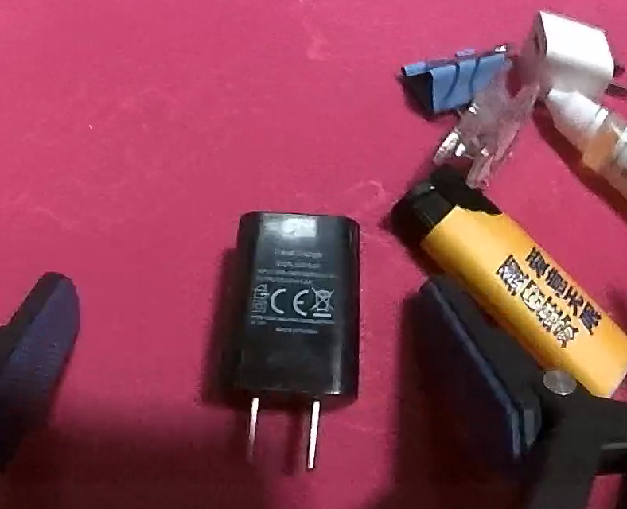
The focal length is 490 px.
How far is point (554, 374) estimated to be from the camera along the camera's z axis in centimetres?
8.2

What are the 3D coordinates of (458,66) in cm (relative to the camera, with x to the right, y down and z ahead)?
(4.8, -5.8, 14.5)

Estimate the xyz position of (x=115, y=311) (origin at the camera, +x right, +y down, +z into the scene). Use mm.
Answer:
(-50, 16, 119)

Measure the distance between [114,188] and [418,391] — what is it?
10.1cm

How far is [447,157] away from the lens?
12.9 cm

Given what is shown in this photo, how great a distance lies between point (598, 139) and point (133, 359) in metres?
0.15

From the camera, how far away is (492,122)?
0.13 meters

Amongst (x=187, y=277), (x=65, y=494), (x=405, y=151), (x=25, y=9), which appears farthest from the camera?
(x=25, y=9)

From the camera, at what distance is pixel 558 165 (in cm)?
15.0

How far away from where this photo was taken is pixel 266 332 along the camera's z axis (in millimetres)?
100

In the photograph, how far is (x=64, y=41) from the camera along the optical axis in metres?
0.16

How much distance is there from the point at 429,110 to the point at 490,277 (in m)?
0.07

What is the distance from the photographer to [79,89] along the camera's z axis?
0.15 m

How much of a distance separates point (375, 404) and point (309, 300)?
0.03m

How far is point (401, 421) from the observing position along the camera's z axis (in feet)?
0.37

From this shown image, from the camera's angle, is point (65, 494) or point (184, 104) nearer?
point (65, 494)

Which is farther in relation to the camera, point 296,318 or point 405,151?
point 405,151

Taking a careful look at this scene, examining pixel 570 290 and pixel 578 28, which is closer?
pixel 570 290

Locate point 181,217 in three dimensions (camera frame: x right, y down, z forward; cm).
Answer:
(-3.7, -1.0, 13.3)

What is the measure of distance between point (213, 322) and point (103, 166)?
0.197 feet

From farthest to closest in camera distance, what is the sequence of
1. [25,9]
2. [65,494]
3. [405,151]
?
[25,9]
[405,151]
[65,494]

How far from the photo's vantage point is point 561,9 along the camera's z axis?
18.9 cm

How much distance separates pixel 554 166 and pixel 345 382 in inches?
4.12
